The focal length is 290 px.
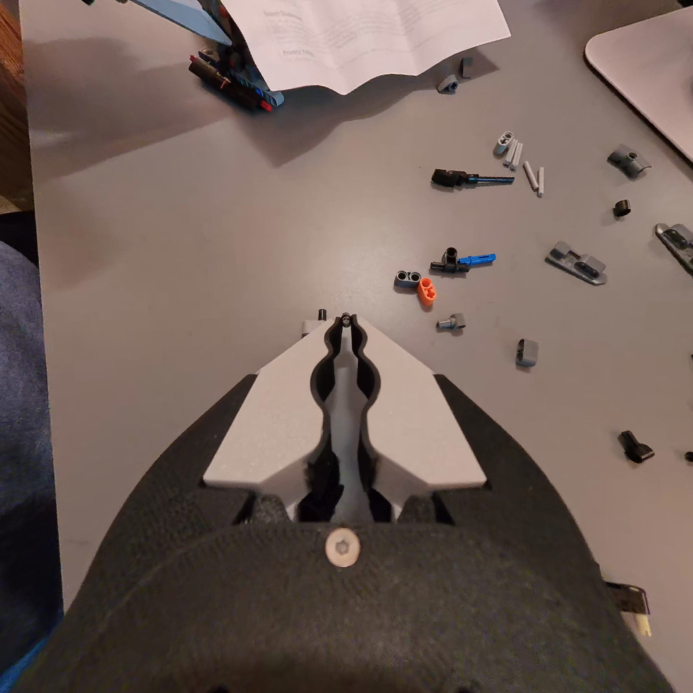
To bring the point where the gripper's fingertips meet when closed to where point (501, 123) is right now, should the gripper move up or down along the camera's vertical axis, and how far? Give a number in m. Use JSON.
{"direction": "up", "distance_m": 0.159}

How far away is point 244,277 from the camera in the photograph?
0.603ft

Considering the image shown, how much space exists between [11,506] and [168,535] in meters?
0.144

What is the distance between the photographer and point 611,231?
0.649 ft

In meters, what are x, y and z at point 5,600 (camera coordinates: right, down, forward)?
(-0.148, 0.110, 0.126)

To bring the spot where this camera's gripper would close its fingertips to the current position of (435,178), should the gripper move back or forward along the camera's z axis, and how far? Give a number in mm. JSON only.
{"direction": "forward", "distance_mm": 52}

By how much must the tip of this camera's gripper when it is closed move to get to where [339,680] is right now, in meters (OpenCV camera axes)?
(-0.001, 0.057, -0.115)

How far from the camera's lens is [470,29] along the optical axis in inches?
8.87

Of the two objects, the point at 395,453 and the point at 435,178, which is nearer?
the point at 395,453

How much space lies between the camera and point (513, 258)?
0.627ft

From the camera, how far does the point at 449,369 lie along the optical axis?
0.552 feet

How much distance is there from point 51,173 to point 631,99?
44.2cm

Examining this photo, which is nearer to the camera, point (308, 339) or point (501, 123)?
point (308, 339)

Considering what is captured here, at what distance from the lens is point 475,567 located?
47 mm

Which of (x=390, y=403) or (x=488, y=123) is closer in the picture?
(x=390, y=403)

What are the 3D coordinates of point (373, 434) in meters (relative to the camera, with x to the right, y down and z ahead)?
(0.007, 0.022, 0.075)

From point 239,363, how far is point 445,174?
0.185 m

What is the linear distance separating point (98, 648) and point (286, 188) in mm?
226

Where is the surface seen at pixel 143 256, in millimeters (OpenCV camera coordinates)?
(-131, -58, 187)

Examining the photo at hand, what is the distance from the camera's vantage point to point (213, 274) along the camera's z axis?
7.26 inches

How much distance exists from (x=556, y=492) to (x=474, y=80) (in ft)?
1.037

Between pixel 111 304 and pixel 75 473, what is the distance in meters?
0.094

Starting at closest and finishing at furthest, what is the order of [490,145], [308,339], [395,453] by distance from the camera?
[395,453]
[308,339]
[490,145]

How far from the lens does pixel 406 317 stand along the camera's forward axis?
178mm

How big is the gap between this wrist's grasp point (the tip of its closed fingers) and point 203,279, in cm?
10.0

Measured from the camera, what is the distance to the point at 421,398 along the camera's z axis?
0.085 m

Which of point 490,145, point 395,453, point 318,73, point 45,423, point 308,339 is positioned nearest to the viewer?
point 395,453
